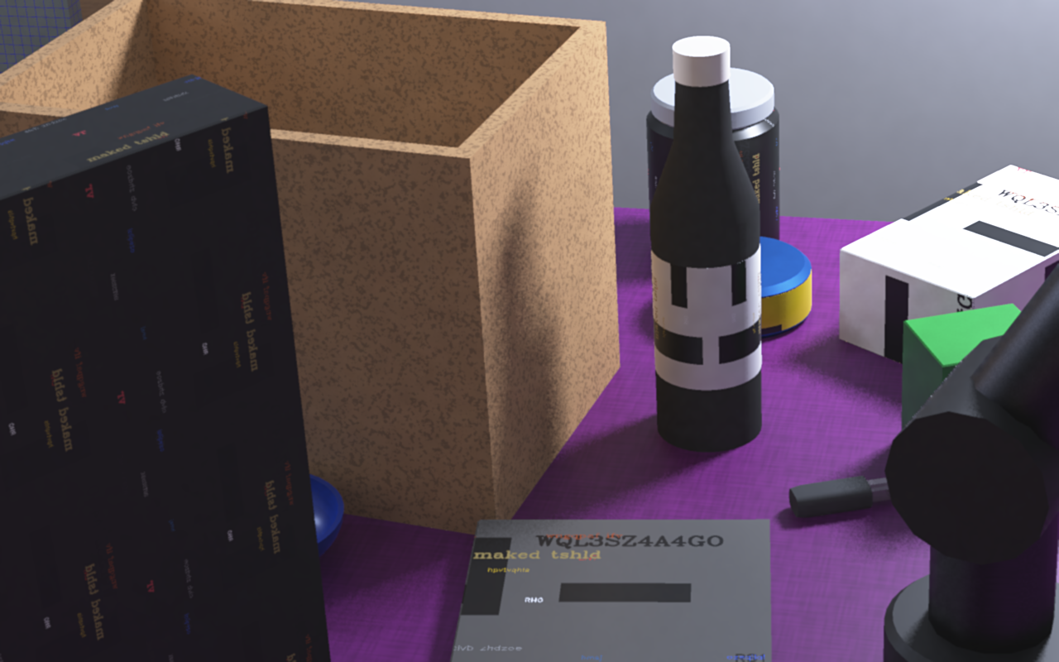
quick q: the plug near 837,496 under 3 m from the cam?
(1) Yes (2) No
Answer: 1
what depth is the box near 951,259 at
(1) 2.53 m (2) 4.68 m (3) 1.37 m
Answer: 3
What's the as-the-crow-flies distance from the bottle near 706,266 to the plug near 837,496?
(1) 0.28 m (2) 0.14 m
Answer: 2
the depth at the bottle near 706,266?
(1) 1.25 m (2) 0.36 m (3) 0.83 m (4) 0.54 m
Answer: 1
